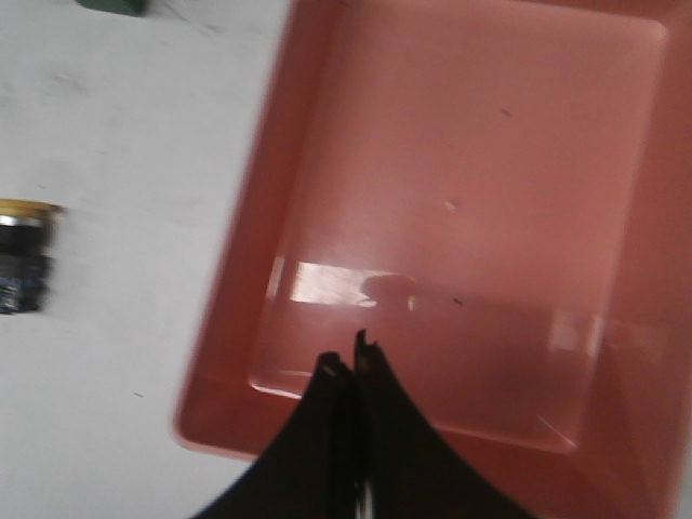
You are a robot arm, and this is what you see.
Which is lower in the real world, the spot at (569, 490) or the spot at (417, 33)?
It's the spot at (417, 33).

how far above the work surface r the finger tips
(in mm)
The drop is 242 millimeters.

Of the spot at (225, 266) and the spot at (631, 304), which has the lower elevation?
The spot at (631, 304) is lower.

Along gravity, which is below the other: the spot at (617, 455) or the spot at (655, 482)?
It's the spot at (617, 455).

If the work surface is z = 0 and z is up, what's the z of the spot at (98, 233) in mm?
Its height is 0 millimeters.

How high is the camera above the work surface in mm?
It's 361 millimeters up.

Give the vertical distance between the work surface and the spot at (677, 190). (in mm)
It's 50 millimeters up.

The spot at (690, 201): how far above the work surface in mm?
Its height is 64 millimeters.

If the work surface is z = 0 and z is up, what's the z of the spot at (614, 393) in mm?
It's 39 millimeters up.

